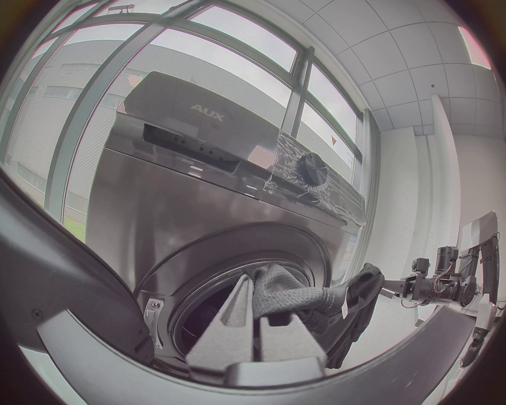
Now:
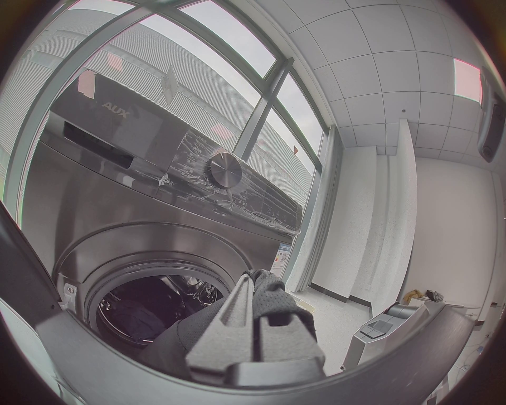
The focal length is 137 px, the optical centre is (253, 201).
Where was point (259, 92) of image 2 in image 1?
[288, 86]
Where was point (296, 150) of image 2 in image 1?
[334, 141]
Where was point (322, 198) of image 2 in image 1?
[366, 188]
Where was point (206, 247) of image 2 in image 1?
[298, 244]
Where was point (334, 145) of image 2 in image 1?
[371, 131]
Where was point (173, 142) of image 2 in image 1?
[270, 145]
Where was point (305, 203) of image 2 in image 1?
hidden
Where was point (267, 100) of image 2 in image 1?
[299, 94]
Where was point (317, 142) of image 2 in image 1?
[353, 130]
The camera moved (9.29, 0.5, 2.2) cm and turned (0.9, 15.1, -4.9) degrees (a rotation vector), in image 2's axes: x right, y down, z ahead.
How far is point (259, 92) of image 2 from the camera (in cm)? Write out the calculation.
In image 1: (288, 86)
Lens distortion: too large to triangulate
Depth by eye ~ 118.9 cm
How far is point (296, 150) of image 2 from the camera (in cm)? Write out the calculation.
In image 1: (334, 141)
Lens distortion: too large to triangulate
Depth by eye ~ 170.5 cm
